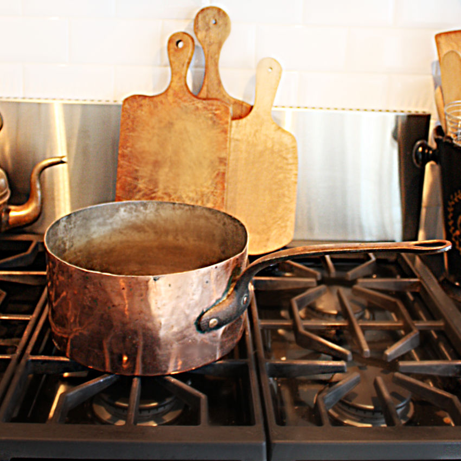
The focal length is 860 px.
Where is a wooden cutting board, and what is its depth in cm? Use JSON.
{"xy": [263, 168], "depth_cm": 145.4}
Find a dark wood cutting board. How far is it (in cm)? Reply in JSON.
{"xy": [174, 141], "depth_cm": 143.0}
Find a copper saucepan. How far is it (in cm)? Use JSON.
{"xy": [158, 282], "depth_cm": 103.1}
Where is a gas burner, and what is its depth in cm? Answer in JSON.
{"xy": [147, 407], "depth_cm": 108.9}
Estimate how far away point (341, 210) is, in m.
1.525
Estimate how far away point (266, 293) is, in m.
1.378
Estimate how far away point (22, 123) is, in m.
1.473
